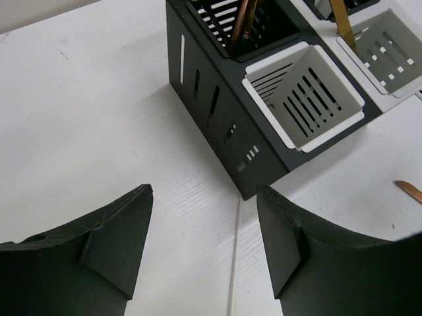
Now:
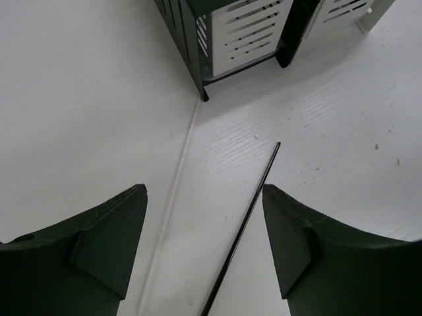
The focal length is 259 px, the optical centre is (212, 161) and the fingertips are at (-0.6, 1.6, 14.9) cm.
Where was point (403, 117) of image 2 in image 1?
[407, 197]
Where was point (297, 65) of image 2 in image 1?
[318, 158]
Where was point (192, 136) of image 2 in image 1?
[241, 237]
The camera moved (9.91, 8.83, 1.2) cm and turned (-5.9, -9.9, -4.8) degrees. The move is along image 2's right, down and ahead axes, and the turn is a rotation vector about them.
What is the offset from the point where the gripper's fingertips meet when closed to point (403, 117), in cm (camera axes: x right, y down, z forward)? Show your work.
Same point in image 1: (407, 197)
Lens distortion: small
Corrected for the turn = (407, 197) rotated by (5.9, 9.9, 4.8) degrees = (482, 194)
Shift in x = 482 − 403 = 79 px
Pixels from centre = 482 − 212 = 270 px
Depth = (focal length × move right − pixels from centre × move ahead) / shift = (259 × 9.91 − 270 × 1.2) / 79 = (2566.69 − 324) / 79 = 2242.69 / 79 = 28.4 cm
Right of the camera ≈ 21.2 cm
Down from the camera ≈ -4.9 cm
Offset = (right, down, depth) − fingertips = (21.2, -4.9, 28.4) − (-0.6, 1.6, 14.9) = (21.8, -6.5, 13.5) cm
Between the fingers? no
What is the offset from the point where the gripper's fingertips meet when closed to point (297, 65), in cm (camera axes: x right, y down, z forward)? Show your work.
Same point in image 1: (318, 158)
Lens distortion: small
Corrected for the turn = (318, 158) rotated by (5.9, 9.9, 4.8) degrees = (377, 141)
Shift in x = 377 − 297 = 80 px
Pixels from centre = 377 − 212 = 165 px
Depth = (focal length × move right − pixels from centre × move ahead) / shift = (259 × 9.91 − 165 × 1.2) / 80 = (2566.69 − 198) / 80 = 2368.69 / 80 = 29.6 cm
Right of the camera = (x − centre x) × depth / focal length = (297 − 212) × 29.6 / 259 = 9.7 cm
Down from the camera = (y − centre y) × depth / focal length = (65 − 161) × 29.6 / 259 = -11.0 cm
Offset = (right, down, depth) − fingertips = (9.7, -11.0, 29.6) − (-0.6, 1.6, 14.9) = (10.3, -12.6, 14.7) cm
Between the fingers? no
